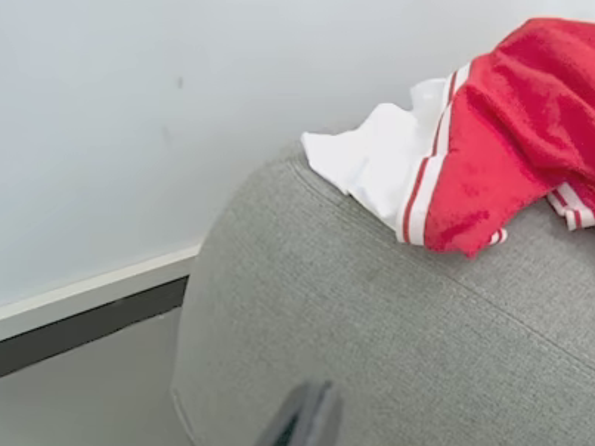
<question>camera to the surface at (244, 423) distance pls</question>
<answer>About 47.5 cm.</answer>
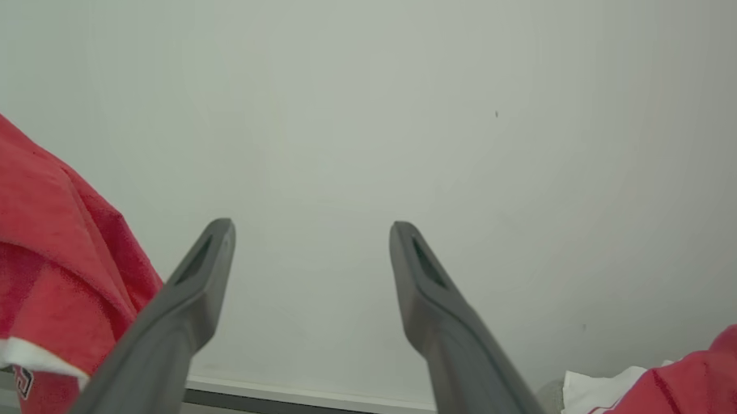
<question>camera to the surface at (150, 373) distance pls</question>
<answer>About 6.2 cm.</answer>
